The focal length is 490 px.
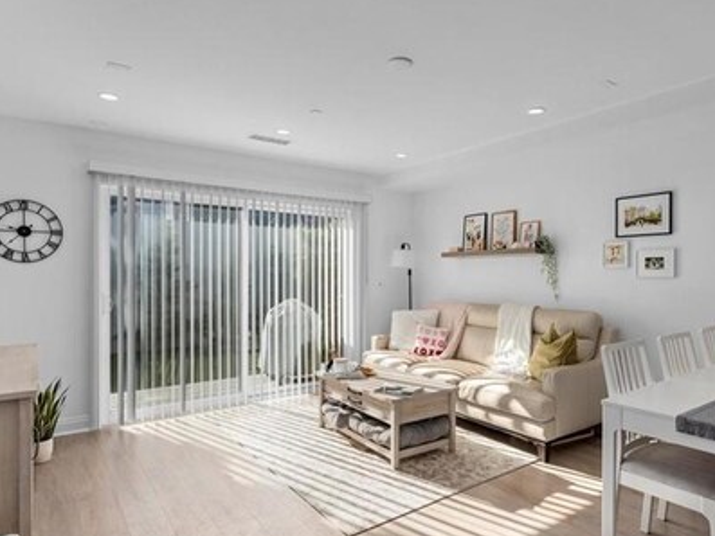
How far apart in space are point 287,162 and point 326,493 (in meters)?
3.52

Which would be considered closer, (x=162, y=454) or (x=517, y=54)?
(x=517, y=54)

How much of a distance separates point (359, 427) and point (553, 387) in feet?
4.82

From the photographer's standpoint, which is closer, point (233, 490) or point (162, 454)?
point (233, 490)

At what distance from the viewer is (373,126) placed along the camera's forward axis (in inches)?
160

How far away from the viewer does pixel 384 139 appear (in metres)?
4.45

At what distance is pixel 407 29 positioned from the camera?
247 centimetres

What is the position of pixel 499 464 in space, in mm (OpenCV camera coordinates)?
(997, 1372, 3239)

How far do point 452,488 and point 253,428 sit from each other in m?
1.96

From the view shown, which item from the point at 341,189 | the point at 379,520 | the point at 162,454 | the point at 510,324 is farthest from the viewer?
the point at 341,189

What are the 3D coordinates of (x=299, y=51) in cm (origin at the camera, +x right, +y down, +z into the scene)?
(-30, -119, 276)

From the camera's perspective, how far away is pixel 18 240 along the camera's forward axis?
411 cm

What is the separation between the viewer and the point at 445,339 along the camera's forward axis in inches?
204

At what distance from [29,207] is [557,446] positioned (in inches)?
179

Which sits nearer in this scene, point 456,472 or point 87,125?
point 456,472

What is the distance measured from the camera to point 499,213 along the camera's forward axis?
203 inches

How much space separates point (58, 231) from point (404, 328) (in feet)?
11.2

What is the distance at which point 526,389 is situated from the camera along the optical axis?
352 centimetres

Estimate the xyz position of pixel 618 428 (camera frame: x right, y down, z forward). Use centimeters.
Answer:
(109, 67, 191)

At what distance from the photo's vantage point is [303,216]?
213 inches

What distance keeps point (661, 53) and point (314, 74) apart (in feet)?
6.56

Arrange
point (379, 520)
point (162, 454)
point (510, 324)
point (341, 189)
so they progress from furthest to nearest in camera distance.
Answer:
point (341, 189) → point (510, 324) → point (162, 454) → point (379, 520)

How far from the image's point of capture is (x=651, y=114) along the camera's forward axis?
3.32 metres
